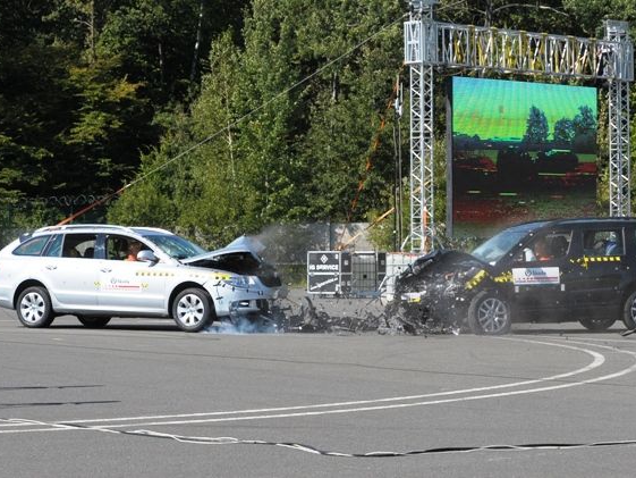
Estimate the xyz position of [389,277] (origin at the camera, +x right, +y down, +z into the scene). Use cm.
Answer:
(144, 78, 2622)

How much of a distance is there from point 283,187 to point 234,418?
41294mm

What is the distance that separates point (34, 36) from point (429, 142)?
120 feet

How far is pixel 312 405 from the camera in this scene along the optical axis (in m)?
11.9

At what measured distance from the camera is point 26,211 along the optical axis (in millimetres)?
49040

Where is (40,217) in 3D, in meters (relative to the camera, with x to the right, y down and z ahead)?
(-10.52, -0.82, 49.29)

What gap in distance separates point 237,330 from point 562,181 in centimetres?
1724

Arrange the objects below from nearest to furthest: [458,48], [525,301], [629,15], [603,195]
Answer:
[525,301]
[458,48]
[603,195]
[629,15]

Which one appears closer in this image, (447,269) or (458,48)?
(447,269)

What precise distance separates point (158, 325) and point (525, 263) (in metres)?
6.70

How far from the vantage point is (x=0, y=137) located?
189 ft

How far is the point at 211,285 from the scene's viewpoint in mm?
20344

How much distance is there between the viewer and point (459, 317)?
65.8ft

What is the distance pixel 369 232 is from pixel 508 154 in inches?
572

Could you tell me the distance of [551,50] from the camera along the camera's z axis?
3616 cm

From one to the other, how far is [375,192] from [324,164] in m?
2.60

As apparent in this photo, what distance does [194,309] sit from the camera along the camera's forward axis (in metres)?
20.5

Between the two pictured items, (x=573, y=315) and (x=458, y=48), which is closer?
(x=573, y=315)

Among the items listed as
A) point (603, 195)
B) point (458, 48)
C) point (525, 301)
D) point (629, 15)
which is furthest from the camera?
point (629, 15)

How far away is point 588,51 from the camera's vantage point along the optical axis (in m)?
36.9

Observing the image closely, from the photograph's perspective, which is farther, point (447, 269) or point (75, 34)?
point (75, 34)

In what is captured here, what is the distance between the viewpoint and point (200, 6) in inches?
2635

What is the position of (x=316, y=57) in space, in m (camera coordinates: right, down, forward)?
(-0.05, -8.60, 61.57)
